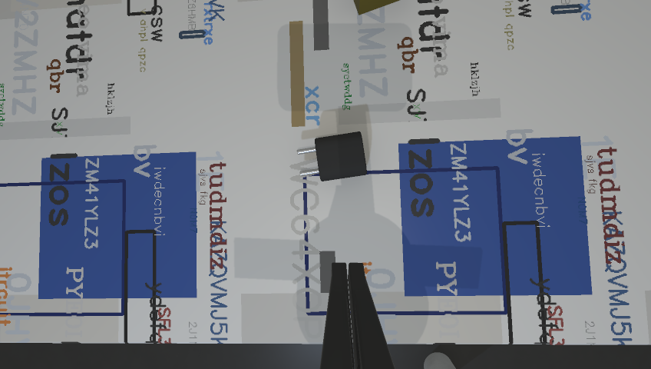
Question: Does aligning the hand with the spot at pixel 627,215 involve moving right?
A) Yes
B) No
Answer: A

Question: Relative to the TCP, is the spot at pixel 236,175 off to the right?
A) No
B) Yes
Answer: A

Question: How far forward is the plug at 338,157, measured from the fingertips along where the gripper points?
A) 0.143 m
B) 0.495 m
C) 0.266 m
D) 0.923 m
Answer: A

Question: The spot at pixel 243,135 is to the right of the end effector, true?
A) No
B) Yes
Answer: A

